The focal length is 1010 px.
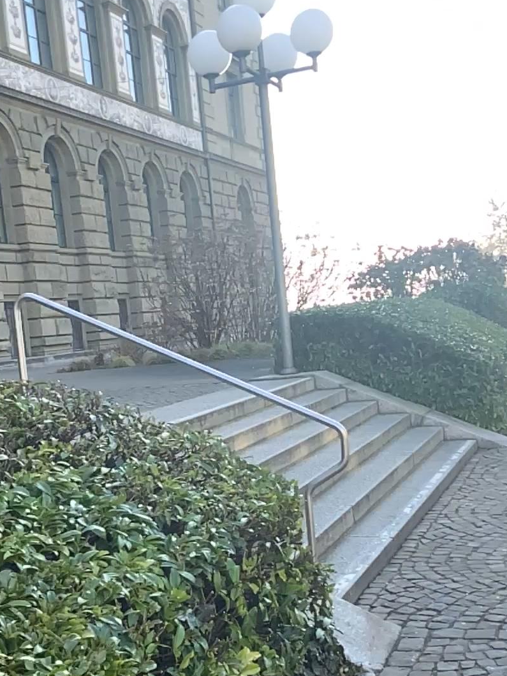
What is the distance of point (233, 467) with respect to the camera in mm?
4238

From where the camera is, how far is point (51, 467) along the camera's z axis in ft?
11.4

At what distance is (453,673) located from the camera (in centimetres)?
425

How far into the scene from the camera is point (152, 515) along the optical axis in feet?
11.5

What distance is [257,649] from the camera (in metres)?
3.48

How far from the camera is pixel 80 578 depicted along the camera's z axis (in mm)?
2846

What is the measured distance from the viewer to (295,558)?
4.17 meters

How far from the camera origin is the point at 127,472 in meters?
3.75
